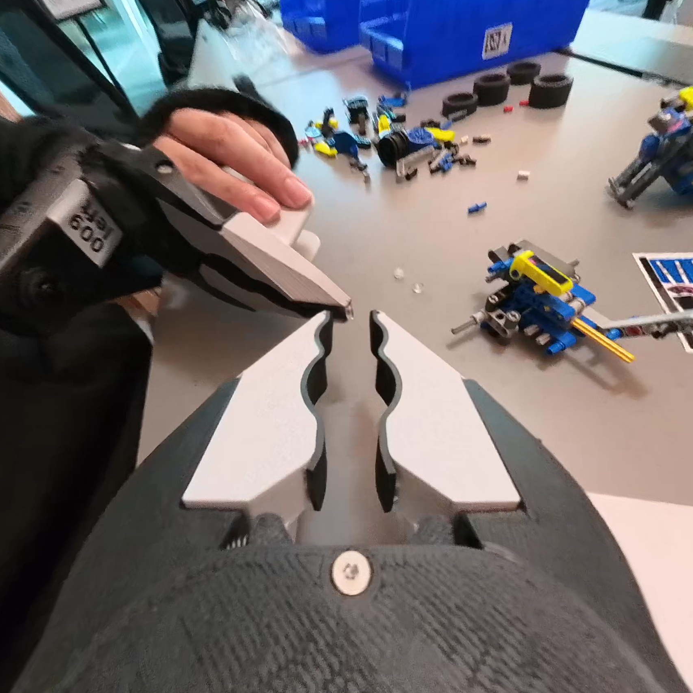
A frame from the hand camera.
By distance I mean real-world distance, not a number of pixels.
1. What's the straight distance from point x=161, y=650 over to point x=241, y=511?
0.9 inches
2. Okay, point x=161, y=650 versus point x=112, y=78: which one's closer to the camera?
Point x=161, y=650
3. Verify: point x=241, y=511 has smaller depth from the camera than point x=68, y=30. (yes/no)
Yes
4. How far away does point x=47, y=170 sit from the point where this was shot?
7.3 inches
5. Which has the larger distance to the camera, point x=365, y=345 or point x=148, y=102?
Point x=148, y=102
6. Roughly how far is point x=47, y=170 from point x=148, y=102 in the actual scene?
156.7 inches
